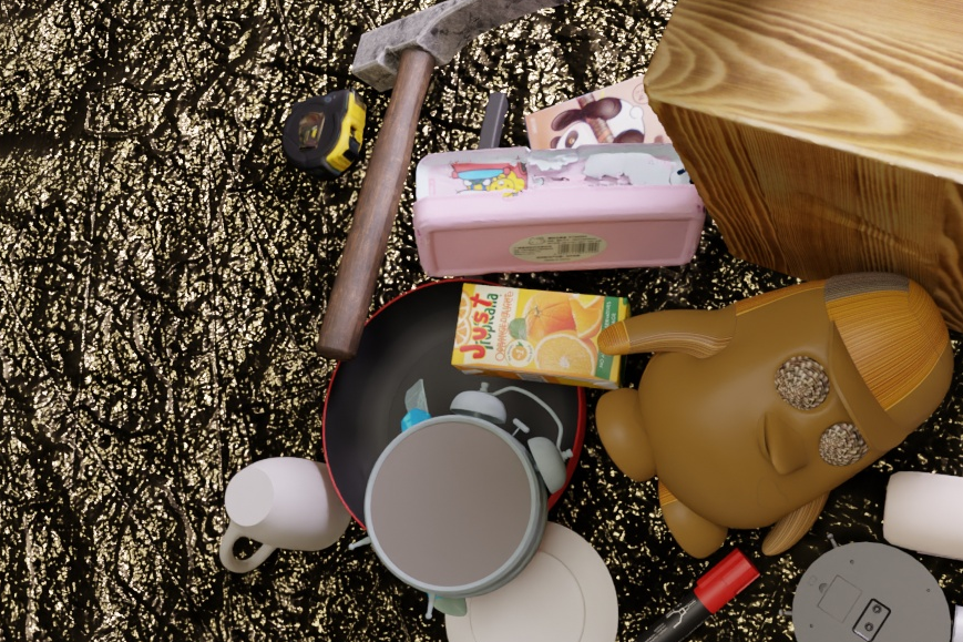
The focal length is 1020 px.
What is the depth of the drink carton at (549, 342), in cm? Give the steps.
Edges: (454, 337), (621, 357)
Physical size across the view ≈ 11.8 cm
Size in pixels = sqrt((621 - 454)^2 + (357 - 337)^2) = 168 px
Distance = focal length * physical size / size in pixels = 1020 * 11.8 / 168 = 71.6 cm
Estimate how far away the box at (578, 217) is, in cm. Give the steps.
Edges: (413, 215), (701, 201)
Physical size across the view ≈ 20.6 cm
Size in pixels = sqrt((701 - 413)^2 + (215 - 201)^2) = 288 px
Distance = focal length * physical size / size in pixels = 1020 * 20.6 / 288 = 73.0 cm
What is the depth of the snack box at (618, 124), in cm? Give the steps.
Edges: (529, 178), (690, 178)
Physical size across the view ≈ 12.5 cm
Size in pixels = 690 - 529 = 161 px
Distance = focal length * physical size / size in pixels = 1020 * 12.5 / 161 = 79.2 cm
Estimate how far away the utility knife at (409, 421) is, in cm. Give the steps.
Edges: (417, 380), (446, 614)
Physical size across the view ≈ 16.9 cm
Size in pixels = sqrt((446 - 417)^2 + (614 - 380)^2) = 236 px
Distance = focal length * physical size / size in pixels = 1020 * 16.9 / 236 = 73.0 cm
